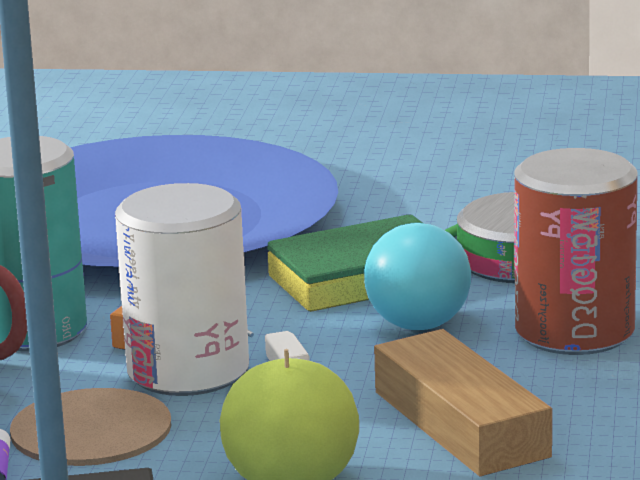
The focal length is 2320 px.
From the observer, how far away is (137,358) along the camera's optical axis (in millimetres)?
1375

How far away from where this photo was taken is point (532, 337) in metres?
1.42

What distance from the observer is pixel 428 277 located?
1413mm

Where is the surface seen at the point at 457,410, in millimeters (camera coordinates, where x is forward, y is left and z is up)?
(1275, -76, -94)

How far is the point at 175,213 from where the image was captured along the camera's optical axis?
1349 mm

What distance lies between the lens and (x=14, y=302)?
4.474 feet

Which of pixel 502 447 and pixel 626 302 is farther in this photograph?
pixel 626 302

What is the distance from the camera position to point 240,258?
136.7 cm

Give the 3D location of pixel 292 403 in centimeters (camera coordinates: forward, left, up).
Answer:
(122.1, 1.4, -8.6)

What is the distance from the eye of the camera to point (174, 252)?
133.7cm

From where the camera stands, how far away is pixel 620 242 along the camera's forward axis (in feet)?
4.55

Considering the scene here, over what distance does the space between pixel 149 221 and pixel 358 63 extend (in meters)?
2.70

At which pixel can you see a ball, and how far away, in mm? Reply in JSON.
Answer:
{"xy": [417, 276], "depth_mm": 1412}

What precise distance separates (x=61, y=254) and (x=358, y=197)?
0.31m

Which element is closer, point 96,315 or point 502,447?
point 502,447

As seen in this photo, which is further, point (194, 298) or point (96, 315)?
point (96, 315)

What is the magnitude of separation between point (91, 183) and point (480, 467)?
0.53m

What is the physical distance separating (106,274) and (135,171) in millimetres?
177
